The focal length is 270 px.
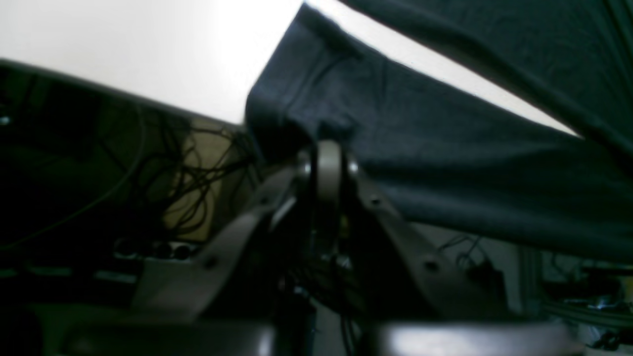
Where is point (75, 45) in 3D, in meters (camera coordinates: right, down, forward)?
(-0.106, -0.058, 0.113)

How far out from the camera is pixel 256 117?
12.7 centimetres

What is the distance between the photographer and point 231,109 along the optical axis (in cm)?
13.1

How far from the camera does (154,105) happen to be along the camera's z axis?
124mm

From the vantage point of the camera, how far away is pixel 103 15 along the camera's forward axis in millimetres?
118

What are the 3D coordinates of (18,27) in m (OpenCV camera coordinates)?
(-0.125, -0.063, 0.106)

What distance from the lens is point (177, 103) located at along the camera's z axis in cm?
12.4

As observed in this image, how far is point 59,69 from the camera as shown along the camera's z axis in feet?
0.362

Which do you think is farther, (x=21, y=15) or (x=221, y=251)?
(x=21, y=15)

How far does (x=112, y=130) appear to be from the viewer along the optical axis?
0.694 m

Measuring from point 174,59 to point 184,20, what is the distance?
0.021 m

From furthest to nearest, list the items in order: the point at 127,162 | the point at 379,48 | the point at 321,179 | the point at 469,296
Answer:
the point at 127,162, the point at 379,48, the point at 321,179, the point at 469,296

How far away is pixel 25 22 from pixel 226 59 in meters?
0.080

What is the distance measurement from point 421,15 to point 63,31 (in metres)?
0.191

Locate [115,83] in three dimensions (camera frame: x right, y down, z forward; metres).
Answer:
(-0.090, -0.043, 0.117)

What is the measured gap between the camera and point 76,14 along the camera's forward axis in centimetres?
11.5

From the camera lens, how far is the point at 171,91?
0.406 ft

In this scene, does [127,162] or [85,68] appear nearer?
[85,68]

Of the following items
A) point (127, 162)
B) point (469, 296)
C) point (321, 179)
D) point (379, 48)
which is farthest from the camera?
point (127, 162)

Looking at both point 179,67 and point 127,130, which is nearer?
point 179,67

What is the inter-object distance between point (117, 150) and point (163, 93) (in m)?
0.731

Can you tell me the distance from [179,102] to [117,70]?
28 millimetres

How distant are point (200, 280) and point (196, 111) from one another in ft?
0.310
